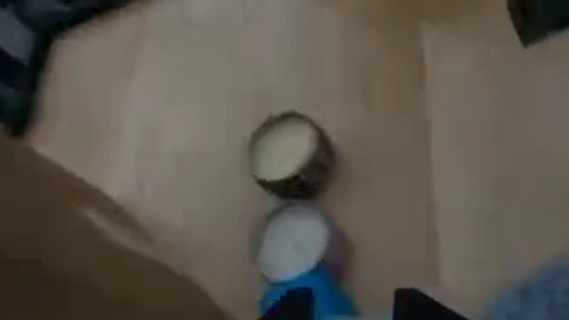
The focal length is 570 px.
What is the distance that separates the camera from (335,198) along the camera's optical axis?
41.0cm

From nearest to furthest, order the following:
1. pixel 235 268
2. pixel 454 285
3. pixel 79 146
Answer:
pixel 454 285
pixel 235 268
pixel 79 146

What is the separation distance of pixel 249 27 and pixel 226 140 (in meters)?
0.128

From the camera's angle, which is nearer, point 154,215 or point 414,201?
point 414,201

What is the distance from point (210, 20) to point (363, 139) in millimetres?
252

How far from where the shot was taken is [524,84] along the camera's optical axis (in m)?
0.380

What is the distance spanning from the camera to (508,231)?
0.334 meters

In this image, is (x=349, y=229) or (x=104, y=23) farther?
(x=104, y=23)

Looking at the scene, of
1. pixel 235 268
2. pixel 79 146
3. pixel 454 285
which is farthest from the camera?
pixel 79 146

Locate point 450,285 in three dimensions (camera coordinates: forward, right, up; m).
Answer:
(0.335, 0.101, -0.076)

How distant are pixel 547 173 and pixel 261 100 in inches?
9.70

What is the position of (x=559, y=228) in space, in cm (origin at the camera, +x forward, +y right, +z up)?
(32.1, 15.9, -3.9)

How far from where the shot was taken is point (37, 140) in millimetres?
650

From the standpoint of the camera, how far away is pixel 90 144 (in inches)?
23.40

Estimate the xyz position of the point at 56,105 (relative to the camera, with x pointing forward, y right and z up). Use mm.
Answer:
(666, -262, 61)

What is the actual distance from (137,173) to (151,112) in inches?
2.73

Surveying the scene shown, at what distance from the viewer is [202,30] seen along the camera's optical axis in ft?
1.947

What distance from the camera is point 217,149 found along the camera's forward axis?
0.495 metres

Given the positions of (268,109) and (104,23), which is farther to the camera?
(104,23)

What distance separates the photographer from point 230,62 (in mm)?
546

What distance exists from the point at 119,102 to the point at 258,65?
171 mm

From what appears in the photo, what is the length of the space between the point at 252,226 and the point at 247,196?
0.093ft

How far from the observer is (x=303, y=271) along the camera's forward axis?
0.354 meters
